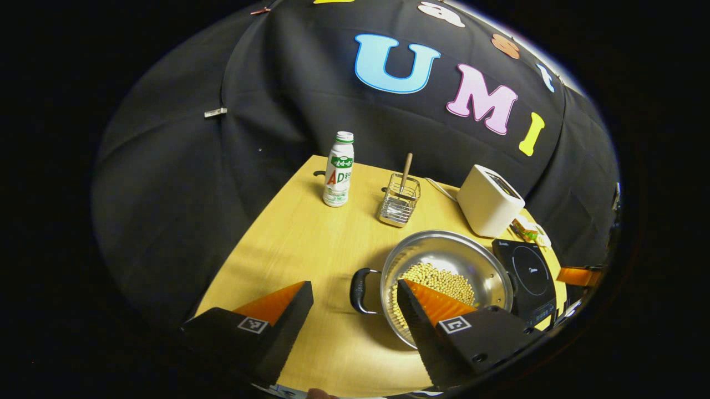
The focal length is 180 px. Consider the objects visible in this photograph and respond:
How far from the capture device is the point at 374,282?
0.28 metres

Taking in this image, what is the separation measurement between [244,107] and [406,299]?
832 millimetres

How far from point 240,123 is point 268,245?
61.6cm

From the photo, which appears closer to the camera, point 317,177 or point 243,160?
point 317,177

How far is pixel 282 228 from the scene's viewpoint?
0.35 meters

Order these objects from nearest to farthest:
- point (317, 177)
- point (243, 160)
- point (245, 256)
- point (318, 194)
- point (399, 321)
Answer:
1. point (399, 321)
2. point (245, 256)
3. point (318, 194)
4. point (317, 177)
5. point (243, 160)

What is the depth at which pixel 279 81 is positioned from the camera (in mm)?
470

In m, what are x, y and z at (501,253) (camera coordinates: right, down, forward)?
(0.361, 0.143, 0.326)

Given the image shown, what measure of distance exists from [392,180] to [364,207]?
107 mm

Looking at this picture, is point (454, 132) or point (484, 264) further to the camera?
point (454, 132)

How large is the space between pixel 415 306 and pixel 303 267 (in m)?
0.23

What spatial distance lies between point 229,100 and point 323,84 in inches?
16.32

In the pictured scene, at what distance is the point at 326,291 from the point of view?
0.841 feet

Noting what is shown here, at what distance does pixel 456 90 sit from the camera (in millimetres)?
497

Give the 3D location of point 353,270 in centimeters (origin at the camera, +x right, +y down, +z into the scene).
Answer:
(-1.0, 13.6, 30.1)

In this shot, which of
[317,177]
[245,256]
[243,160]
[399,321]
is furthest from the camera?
[243,160]

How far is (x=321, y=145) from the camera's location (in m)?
0.68

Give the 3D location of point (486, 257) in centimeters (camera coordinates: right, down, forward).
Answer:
(27.4, 13.1, 29.7)

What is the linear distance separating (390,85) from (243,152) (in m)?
0.65

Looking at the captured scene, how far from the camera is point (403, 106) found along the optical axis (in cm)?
57.3

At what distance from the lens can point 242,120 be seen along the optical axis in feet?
1.80

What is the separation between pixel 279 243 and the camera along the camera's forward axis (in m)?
0.32

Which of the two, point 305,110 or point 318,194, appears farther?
point 305,110
